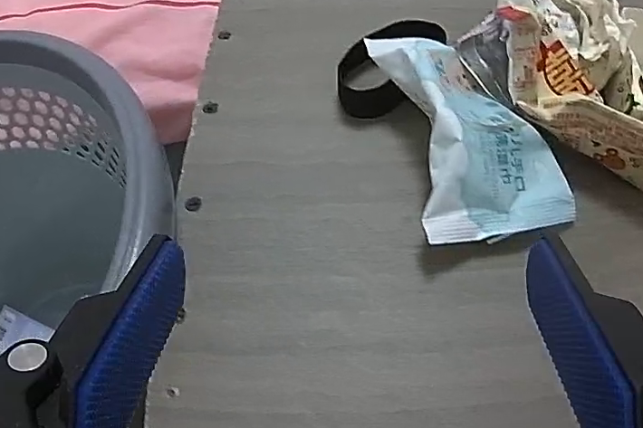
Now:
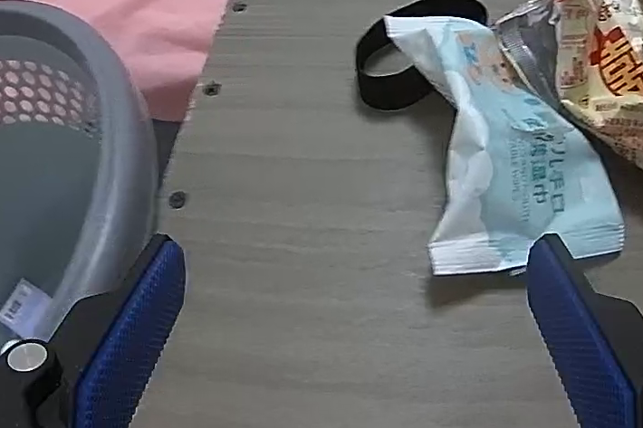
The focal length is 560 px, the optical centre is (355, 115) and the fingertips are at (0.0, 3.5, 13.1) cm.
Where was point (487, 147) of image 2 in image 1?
[462, 139]
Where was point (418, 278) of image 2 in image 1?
[411, 252]
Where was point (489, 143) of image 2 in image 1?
[463, 136]
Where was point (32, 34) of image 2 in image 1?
[30, 62]
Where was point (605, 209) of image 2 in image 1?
[557, 187]
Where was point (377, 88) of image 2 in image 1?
[358, 100]
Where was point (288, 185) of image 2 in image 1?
[289, 185]
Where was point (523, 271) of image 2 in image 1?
[497, 242]
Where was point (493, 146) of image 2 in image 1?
[466, 138]
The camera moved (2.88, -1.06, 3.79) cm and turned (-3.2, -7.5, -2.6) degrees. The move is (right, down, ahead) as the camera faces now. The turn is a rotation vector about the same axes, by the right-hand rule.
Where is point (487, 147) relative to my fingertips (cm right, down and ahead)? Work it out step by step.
Same point in image 1: (462, 139)
Lens distortion: small
Corrected for the turn = (462, 139) rotated by (3.2, 7.5, 2.6) degrees = (540, 115)
Parallax in x = 540 - 487 = 53 px
Pixels from centre = 540 - 355 = 185 px
Depth = (focal length × move right - pixels from centre × move ahead) / parallax = (560 × 2.88 - 185 × 3.79) / 53 = (1612.8 - 701.15) / 53 = 911.65 / 53 = 17.2 cm
Right of the camera = (x - centre x) × depth / focal length = (487 - 355) × 17.2 / 560 = 4.1 cm
Down from the camera = (y - centre y) × depth / focal length = (147 - 115) × 17.2 / 560 = 1.0 cm
Offset = (right, down, depth) - fingertips = (4.1, 1.0, 17.2) - (0.0, 3.5, 13.1) = (4.1, -2.5, 4.1) cm
Between the fingers? no
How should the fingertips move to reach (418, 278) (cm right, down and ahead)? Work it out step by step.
Same point in image 1: (411, 252)
Lens distortion: small
Corrected for the turn = (411, 252) rotated by (3.2, 7.5, 2.6) degrees = (480, 226)
Parallax in x = 480 - 418 = 62 px
Pixels from centre = 480 - 355 = 125 px
Depth = (focal length × move right - pixels from centre × move ahead) / parallax = (560 × 2.88 - 125 × 3.79) / 62 = (1612.8 - 473.75) / 62 = 1139.05 / 62 = 18.4 cm
Right of the camera ≈ 2.2 cm
Down from the camera ≈ 5.6 cm
Offset = (right, down, depth) - fingertips = (2.2, 5.6, 18.4) - (0.0, 3.5, 13.1) = (2.2, 2.1, 5.3) cm
Between the fingers? no
